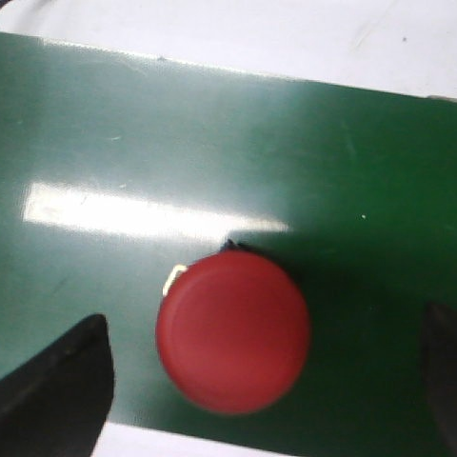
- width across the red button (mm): 42
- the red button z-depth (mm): 128
